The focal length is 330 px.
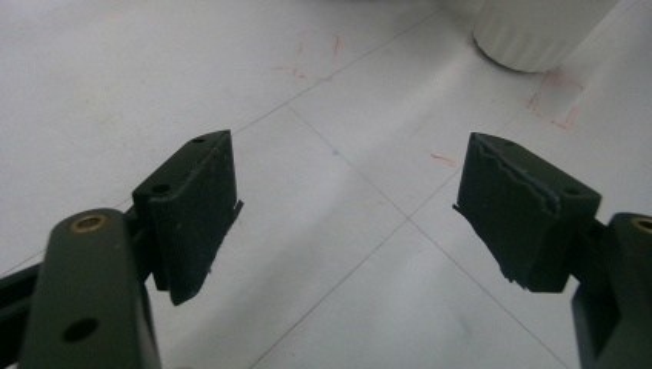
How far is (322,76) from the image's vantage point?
201 mm

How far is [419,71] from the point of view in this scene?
0.21 meters

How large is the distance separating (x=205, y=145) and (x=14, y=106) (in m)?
0.15

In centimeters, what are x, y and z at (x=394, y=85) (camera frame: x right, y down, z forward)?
(4.1, -6.0, 20.2)

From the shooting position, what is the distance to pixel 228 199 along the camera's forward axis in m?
0.10

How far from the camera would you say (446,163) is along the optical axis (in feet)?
0.58

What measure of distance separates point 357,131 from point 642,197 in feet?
0.51

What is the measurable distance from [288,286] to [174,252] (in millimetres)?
73

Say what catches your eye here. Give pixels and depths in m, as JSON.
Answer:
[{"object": "cup", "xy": [538, 36], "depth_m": 0.185}]

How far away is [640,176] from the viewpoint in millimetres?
182

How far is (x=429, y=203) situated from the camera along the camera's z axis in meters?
0.16

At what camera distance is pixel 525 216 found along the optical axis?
0.08 metres

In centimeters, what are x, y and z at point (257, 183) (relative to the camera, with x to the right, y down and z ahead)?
(-3.3, -0.1, 16.2)

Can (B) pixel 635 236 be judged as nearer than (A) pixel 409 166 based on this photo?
Yes

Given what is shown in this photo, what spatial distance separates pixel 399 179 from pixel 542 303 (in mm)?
83

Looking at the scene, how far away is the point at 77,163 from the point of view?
0.521 ft

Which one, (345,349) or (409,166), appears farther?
(409,166)

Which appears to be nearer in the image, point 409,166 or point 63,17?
point 409,166
